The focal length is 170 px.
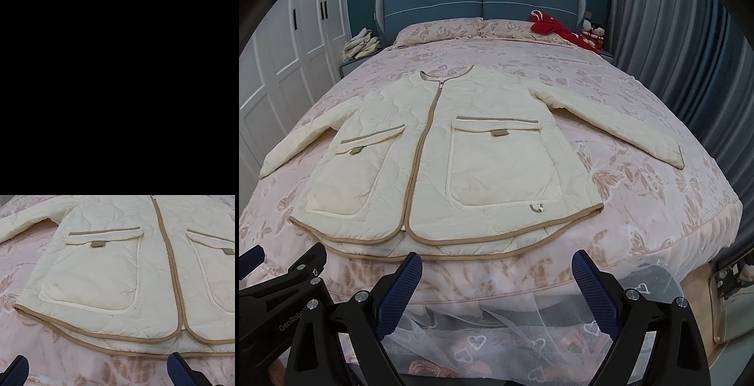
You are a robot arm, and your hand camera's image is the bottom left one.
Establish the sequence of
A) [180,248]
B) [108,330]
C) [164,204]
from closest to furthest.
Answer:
[108,330]
[180,248]
[164,204]

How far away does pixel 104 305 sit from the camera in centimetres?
23.5

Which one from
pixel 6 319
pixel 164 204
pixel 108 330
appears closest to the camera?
pixel 108 330

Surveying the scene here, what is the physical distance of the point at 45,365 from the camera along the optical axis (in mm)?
207

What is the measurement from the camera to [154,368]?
208mm

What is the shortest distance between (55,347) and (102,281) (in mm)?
121

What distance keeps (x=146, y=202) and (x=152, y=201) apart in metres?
0.018

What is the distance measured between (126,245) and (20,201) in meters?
0.640

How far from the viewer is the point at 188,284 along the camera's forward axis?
256 mm

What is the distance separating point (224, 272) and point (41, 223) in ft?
1.582

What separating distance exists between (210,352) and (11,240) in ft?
1.749

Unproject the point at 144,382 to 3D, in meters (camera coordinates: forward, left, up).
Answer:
(0.200, -0.039, -0.119)

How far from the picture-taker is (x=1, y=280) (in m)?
0.309

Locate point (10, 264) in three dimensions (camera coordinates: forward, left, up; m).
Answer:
(0.342, 0.248, 0.067)

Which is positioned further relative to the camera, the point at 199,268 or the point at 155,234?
the point at 155,234

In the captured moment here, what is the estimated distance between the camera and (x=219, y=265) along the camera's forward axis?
0.275 metres

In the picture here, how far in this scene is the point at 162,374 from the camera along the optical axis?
20.4cm

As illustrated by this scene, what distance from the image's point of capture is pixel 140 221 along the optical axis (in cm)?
38.2

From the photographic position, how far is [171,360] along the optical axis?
4.12 inches

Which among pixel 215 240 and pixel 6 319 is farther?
pixel 215 240

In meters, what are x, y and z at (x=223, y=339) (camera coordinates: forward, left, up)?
(0.199, -0.150, -0.063)

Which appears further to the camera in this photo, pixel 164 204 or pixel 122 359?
pixel 164 204

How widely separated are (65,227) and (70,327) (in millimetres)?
257
